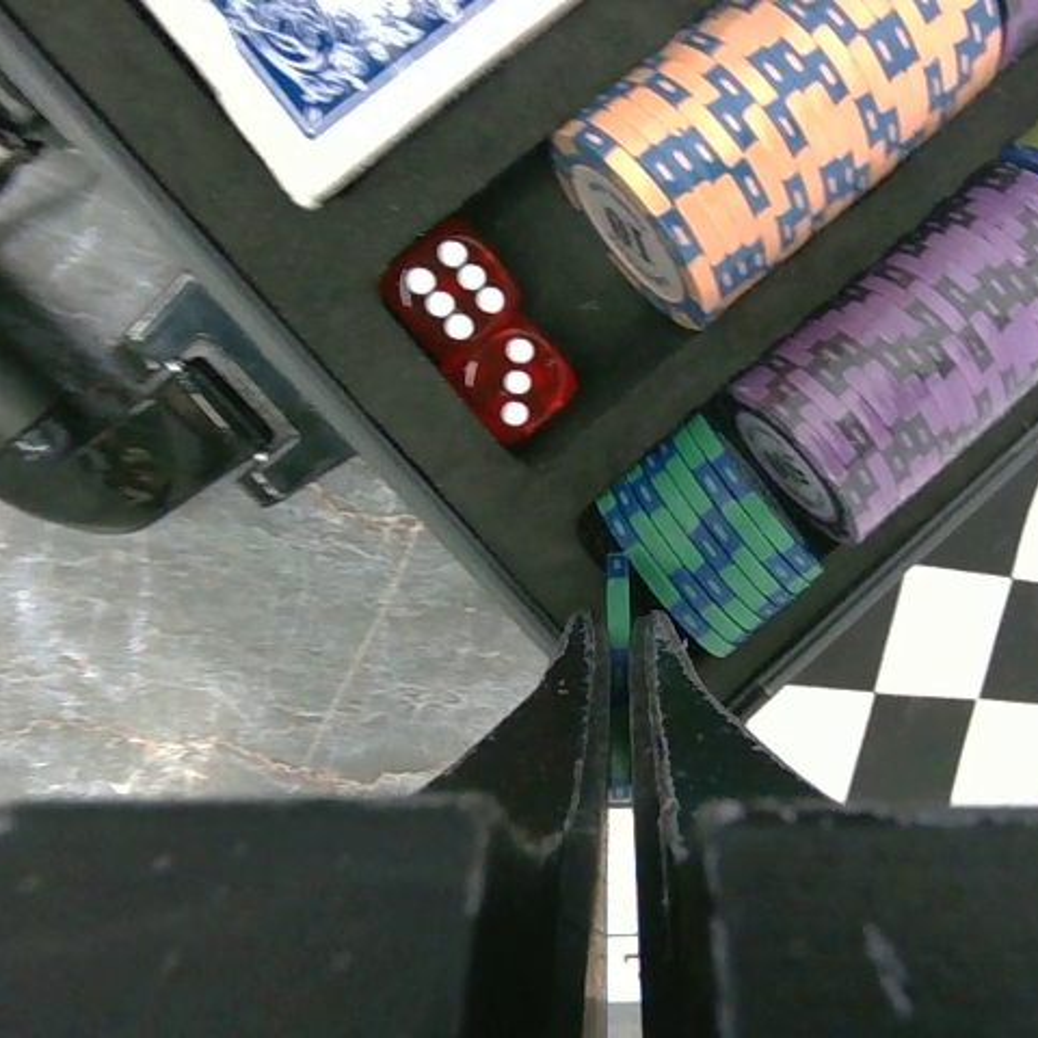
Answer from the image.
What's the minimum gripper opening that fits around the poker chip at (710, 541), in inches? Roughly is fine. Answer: 1 inch
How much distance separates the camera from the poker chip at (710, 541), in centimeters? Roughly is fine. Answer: 16 centimeters
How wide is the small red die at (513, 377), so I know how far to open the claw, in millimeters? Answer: 18 millimeters
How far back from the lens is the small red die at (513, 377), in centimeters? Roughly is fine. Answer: 16 centimeters
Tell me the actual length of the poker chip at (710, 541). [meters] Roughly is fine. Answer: 0.04 meters
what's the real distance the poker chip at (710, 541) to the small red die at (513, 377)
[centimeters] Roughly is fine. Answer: 4 centimeters
